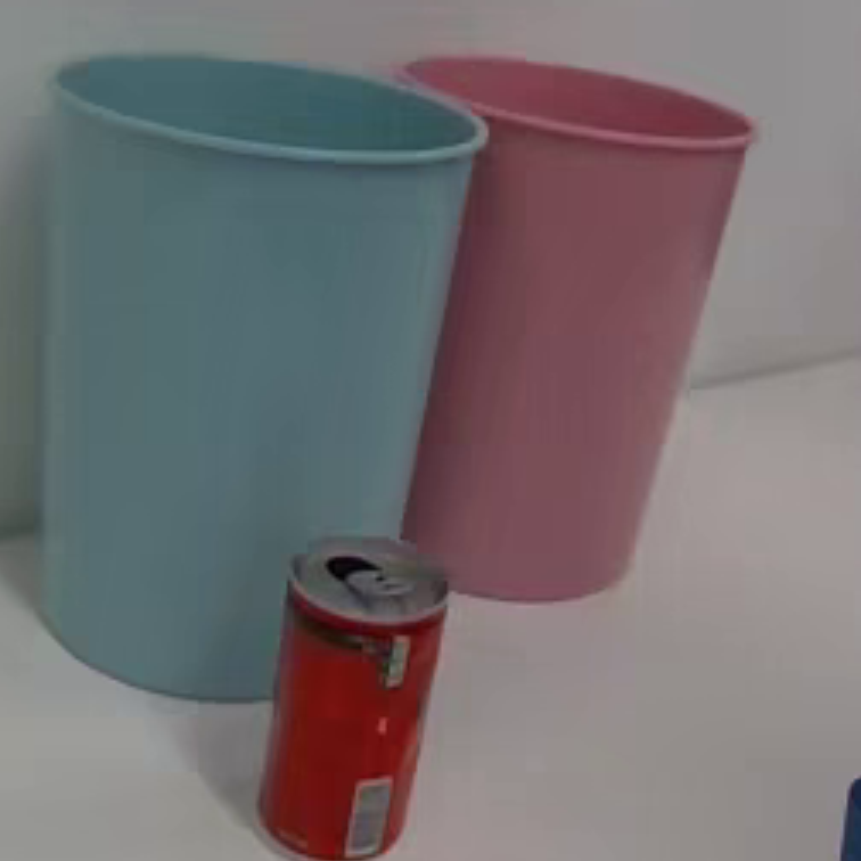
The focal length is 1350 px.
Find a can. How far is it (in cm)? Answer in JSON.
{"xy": [353, 695], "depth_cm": 40.6}
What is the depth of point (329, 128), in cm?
57.3
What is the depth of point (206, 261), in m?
0.439
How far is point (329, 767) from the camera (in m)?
0.417
